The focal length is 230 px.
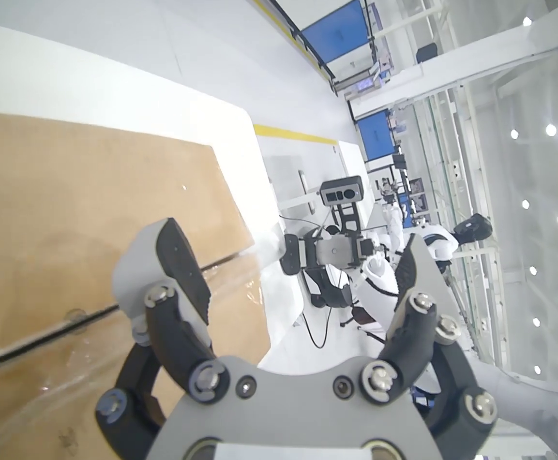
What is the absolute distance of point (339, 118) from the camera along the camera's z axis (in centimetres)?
482.9

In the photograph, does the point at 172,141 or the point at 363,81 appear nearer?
the point at 172,141

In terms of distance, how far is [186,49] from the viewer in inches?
53.71

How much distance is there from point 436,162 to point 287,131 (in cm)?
592.0

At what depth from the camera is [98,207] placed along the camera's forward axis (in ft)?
0.490

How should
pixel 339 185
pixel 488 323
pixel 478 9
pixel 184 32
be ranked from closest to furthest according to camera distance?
1. pixel 339 185
2. pixel 184 32
3. pixel 478 9
4. pixel 488 323

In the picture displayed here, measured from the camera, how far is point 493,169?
5339 mm

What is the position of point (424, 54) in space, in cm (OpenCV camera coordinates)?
(354.0, -431.7, 510.0)

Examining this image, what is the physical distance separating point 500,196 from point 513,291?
2524 mm

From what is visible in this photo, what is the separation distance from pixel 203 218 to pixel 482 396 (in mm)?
210

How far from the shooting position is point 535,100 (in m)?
4.146

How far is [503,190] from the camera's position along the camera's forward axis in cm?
530.5

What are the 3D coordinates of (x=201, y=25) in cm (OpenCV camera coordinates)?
(-54.4, -141.6, 153.6)

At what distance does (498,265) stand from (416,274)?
26.092 ft

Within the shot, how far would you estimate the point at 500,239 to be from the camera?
5.500 m

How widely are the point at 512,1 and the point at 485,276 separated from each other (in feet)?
21.403

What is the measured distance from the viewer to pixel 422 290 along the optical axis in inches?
3.08

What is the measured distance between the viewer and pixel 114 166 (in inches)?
6.44

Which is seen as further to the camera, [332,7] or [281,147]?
[332,7]

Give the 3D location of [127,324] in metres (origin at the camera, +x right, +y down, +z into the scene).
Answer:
(-0.095, 0.060, 0.149)

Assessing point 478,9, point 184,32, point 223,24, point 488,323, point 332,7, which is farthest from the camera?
point 488,323

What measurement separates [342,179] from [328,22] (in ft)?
13.495

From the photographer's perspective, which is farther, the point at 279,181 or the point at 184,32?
the point at 279,181
